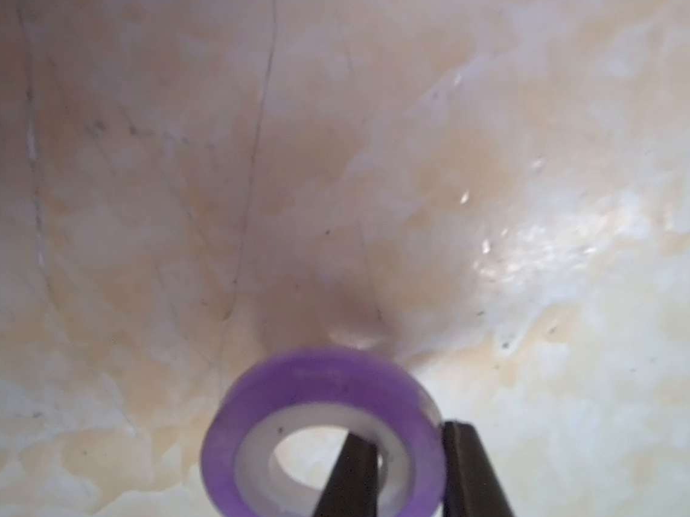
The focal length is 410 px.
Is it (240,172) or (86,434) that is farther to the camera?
(86,434)

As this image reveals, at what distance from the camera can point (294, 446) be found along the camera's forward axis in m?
0.138

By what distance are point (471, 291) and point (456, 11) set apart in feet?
0.228

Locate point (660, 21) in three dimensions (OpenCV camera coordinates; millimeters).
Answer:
(77, -54, 84)

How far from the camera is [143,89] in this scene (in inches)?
4.10

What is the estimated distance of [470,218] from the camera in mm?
107

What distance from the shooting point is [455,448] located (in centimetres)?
8.2

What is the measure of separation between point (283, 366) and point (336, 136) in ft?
0.173

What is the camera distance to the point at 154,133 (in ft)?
0.353

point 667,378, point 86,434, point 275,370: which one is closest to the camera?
point 275,370

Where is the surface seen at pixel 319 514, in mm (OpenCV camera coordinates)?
(-3, 38, 70)

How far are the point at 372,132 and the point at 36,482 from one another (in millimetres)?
149

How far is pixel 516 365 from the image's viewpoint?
0.121 m

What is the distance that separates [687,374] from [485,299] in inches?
2.77

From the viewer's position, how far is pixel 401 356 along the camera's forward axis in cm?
12.4

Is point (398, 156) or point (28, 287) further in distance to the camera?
point (28, 287)

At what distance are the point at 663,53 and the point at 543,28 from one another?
3.1cm

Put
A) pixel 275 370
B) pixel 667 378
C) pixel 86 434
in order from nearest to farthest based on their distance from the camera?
1. pixel 275 370
2. pixel 667 378
3. pixel 86 434

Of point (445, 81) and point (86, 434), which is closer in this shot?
point (445, 81)

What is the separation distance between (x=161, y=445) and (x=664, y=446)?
0.163 meters

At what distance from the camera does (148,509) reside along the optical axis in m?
0.153

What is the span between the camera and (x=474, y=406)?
12.8 cm

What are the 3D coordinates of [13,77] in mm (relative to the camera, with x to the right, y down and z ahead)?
(-78, -41, 107)
